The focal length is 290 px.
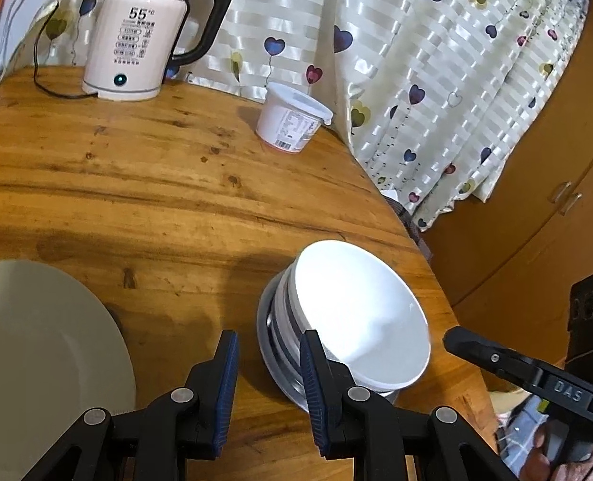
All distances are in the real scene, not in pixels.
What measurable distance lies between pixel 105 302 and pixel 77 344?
2.11 inches

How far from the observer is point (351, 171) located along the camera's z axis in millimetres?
569

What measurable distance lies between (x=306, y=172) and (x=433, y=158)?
26.27 inches

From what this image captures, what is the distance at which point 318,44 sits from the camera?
0.576 metres

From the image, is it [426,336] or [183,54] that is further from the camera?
[183,54]

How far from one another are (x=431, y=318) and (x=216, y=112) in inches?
18.69

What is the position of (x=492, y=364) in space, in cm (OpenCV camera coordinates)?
(13.1, 7.6, 14.6)

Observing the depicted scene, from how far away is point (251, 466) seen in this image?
14.2 cm

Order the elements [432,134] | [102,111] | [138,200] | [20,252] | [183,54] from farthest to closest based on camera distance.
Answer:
1. [432,134]
2. [183,54]
3. [102,111]
4. [138,200]
5. [20,252]

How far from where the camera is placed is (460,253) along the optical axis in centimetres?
98.4

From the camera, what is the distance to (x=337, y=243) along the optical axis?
20.9 cm

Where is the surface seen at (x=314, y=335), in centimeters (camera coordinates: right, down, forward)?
(0.8, 3.8, 11.3)

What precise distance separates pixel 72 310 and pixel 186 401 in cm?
11.1

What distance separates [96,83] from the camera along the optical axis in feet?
1.070

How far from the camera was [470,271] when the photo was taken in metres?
0.945

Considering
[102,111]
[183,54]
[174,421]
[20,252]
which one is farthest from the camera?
[183,54]

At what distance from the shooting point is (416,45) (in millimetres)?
553

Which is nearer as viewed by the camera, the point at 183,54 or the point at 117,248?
the point at 117,248

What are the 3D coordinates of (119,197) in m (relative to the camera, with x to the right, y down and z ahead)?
(-0.164, -0.044, 0.236)

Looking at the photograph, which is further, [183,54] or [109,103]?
[183,54]

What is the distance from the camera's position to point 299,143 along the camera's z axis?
0.468m

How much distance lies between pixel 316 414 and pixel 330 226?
1.019 feet

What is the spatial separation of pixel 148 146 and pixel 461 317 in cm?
110.1
